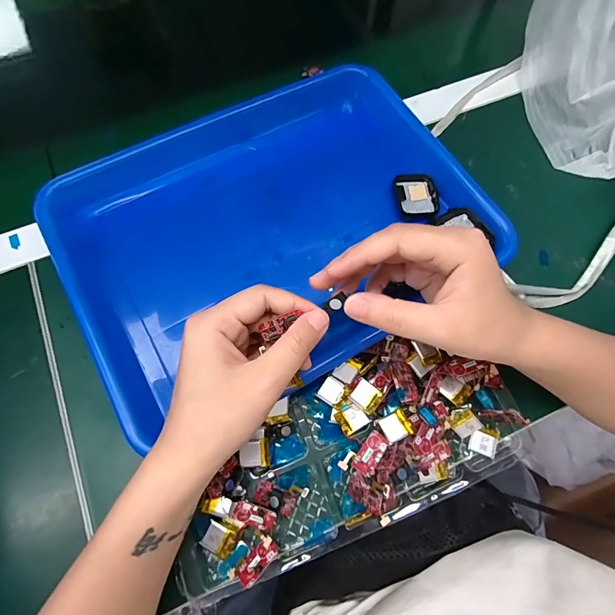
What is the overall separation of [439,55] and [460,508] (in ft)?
3.361

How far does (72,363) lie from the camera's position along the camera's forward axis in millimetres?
303

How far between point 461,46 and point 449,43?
0.118 ft

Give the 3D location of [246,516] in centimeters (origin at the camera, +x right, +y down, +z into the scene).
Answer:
(-4.0, 13.8, 24.3)

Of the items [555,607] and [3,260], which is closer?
[555,607]

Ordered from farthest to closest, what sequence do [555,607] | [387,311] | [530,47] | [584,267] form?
1. [530,47]
2. [584,267]
3. [555,607]
4. [387,311]

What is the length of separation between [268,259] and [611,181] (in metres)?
0.349

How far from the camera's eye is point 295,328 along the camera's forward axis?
0.209 meters

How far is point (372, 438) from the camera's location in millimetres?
261

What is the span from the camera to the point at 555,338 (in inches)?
8.86

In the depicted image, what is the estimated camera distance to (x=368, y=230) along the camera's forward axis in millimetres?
318

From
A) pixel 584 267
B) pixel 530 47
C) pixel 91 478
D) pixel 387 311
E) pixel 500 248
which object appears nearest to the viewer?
pixel 387 311

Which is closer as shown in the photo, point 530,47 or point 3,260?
point 3,260

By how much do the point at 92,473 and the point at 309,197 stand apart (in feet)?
0.923

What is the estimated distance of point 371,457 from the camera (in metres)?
0.254

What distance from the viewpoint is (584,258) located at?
337mm

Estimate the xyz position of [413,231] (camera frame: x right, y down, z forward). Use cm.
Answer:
(5.9, -4.2, 20.3)

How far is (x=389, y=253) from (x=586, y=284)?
0.231 m

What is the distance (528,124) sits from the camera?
0.393m

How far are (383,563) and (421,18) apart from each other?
2.066 meters

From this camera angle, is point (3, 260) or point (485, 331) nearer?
point (485, 331)

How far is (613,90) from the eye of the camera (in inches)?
13.54

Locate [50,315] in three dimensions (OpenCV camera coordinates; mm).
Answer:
(-216, 7, 309)
